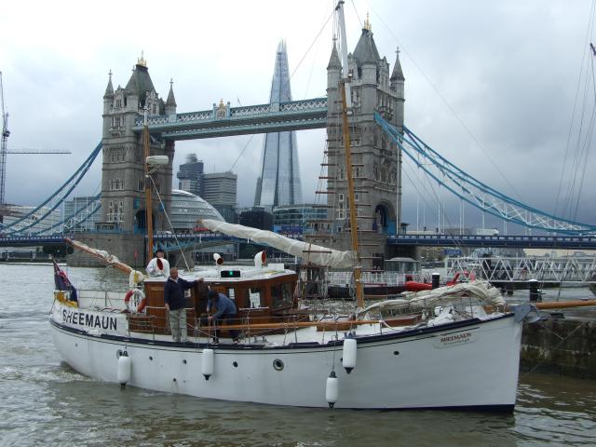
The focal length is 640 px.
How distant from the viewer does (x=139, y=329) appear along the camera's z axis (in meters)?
15.1

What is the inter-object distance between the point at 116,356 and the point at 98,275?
47.5 metres

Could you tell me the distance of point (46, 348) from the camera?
20828 mm

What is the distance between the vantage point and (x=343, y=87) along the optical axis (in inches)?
589

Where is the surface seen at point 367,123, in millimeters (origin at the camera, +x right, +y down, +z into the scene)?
(7455, -10758, 69062)

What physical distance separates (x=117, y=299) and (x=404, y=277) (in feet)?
82.6

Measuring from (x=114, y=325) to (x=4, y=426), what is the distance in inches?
151

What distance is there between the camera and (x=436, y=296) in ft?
42.8

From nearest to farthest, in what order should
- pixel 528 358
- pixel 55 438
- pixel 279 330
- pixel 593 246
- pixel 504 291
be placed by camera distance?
pixel 55 438 → pixel 279 330 → pixel 528 358 → pixel 504 291 → pixel 593 246

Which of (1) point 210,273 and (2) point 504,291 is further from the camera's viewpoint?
(2) point 504,291

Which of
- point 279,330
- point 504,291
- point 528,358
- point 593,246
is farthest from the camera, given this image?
point 593,246

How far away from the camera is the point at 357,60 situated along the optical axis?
70.6 m

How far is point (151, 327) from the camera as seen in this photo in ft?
48.8

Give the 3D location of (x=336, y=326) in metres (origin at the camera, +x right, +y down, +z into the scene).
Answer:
(0.81, 2.15, 13.41)

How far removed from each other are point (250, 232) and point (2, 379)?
24.0 ft

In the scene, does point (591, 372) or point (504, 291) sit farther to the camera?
point (504, 291)

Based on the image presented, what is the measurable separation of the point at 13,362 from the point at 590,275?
34.0m

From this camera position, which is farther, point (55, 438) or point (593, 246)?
point (593, 246)

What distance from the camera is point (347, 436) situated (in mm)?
11609

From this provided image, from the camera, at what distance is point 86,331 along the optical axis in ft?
52.8

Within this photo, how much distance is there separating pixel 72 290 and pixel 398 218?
2227 inches

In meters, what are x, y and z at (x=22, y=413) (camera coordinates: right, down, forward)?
(-5.68, 3.93, 13.26)

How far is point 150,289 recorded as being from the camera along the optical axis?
1500 cm
